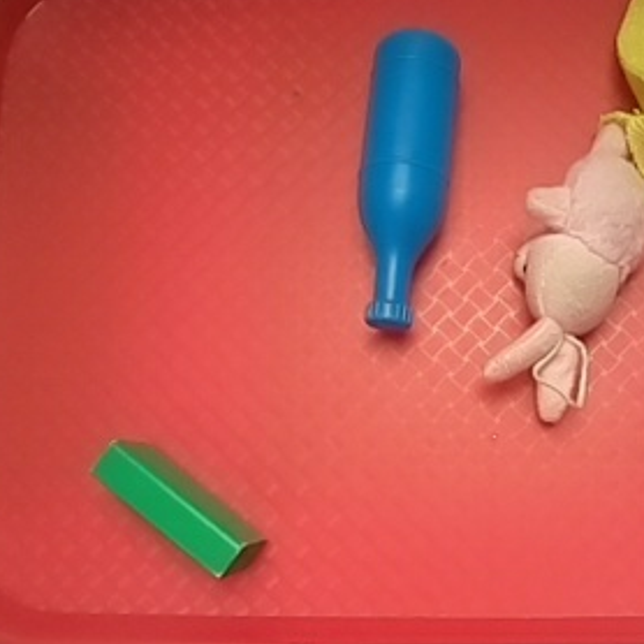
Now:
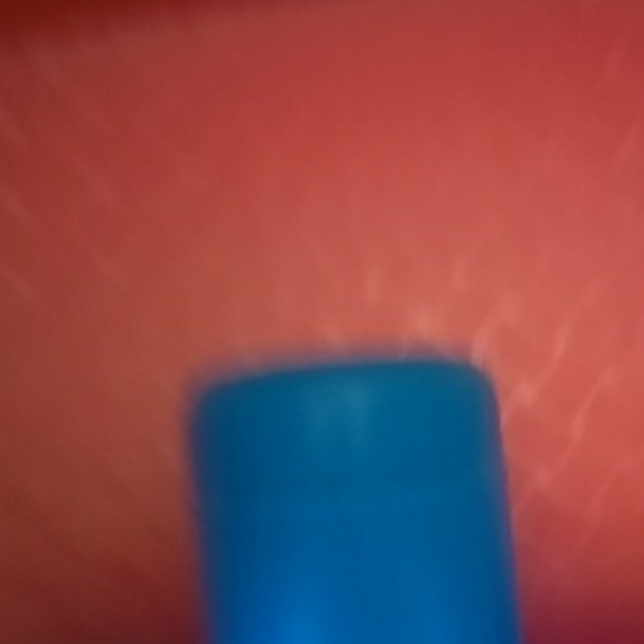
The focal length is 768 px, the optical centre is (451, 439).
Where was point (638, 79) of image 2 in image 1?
out of view
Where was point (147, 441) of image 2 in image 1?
[345, 83]
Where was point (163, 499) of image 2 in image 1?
[347, 101]
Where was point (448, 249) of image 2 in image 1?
[454, 40]
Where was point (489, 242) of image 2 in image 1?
[469, 40]
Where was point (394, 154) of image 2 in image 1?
[443, 10]
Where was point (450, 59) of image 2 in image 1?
out of view
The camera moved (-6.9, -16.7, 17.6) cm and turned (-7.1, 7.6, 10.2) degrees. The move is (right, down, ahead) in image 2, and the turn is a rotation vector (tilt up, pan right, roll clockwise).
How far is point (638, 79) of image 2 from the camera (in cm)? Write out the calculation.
Same point in image 1: out of view, so can't triangulate
Depth ≈ 10.7 cm
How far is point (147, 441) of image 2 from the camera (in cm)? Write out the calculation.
Same point in image 1: (345, 83)
Lens distortion: too large to triangulate
Depth ≈ 10.0 cm
